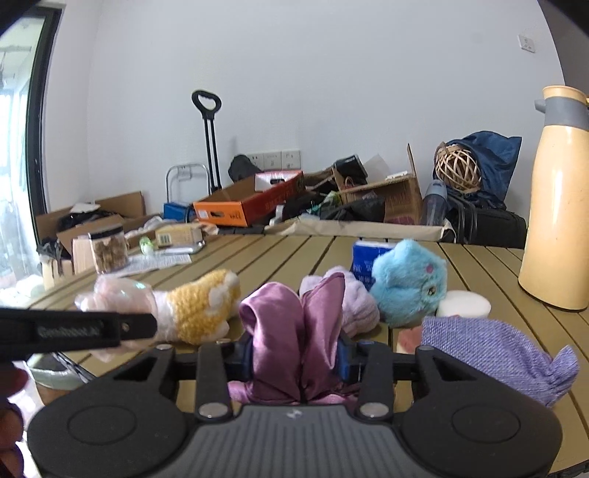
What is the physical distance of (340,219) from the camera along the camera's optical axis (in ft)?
2.186

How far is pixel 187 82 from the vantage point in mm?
1147

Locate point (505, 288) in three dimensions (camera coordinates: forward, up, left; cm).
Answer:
(32.4, -3.5, -31.6)

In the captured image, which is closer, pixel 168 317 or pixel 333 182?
pixel 168 317

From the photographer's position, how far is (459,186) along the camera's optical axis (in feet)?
2.789

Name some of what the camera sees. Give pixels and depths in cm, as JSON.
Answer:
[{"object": "blue plush toy", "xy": [409, 283], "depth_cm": 25.6}, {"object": "lilac cloth pouch", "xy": [493, 349], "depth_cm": 13.2}, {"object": "scrunchie", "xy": [291, 331], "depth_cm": 11.3}]

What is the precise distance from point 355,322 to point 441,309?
3.80 inches

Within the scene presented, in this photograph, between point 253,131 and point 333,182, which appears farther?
point 253,131

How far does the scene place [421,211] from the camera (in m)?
0.712

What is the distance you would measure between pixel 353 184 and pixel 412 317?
0.804 metres

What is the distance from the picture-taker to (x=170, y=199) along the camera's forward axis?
140.6 cm

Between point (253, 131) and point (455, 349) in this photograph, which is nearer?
point (455, 349)

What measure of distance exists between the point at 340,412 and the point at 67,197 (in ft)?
7.092

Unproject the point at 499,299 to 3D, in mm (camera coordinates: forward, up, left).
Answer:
(300, -46, -279)

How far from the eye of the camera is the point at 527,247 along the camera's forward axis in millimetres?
303

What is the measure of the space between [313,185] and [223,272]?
84.2 centimetres

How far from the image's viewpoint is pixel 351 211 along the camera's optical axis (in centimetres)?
66.0

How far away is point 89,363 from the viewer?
215 mm
